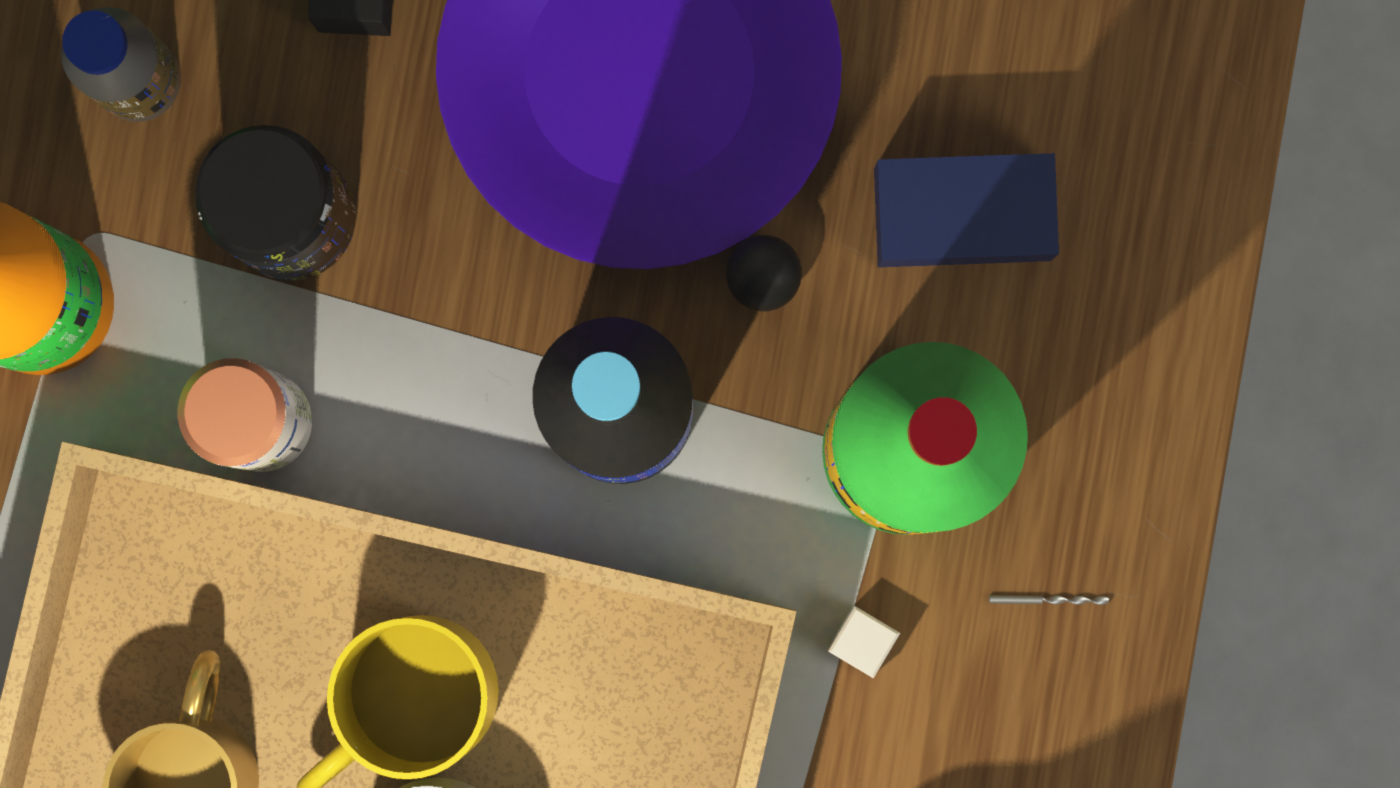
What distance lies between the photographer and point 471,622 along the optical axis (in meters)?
1.985

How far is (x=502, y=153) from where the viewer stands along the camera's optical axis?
1985 millimetres

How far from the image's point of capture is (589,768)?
1982 millimetres

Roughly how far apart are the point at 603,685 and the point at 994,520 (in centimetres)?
22.2

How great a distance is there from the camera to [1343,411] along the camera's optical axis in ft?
9.616

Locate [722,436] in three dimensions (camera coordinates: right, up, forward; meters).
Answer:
(0.012, -0.022, 1.992)

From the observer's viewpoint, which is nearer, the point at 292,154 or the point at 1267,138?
the point at 292,154

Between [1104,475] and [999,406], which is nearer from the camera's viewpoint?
[999,406]

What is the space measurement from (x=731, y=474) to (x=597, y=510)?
2.86 inches

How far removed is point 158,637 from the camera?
6.513ft

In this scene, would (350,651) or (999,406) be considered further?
(350,651)

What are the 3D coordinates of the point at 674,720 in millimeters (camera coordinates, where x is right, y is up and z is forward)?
(-13, -170, 1983)

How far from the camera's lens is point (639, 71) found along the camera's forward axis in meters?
1.997

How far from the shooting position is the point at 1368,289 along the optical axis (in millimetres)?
2935

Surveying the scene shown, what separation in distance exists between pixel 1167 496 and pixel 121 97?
57.8 centimetres

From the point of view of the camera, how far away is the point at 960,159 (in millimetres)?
1952

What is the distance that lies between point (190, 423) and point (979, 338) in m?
0.421
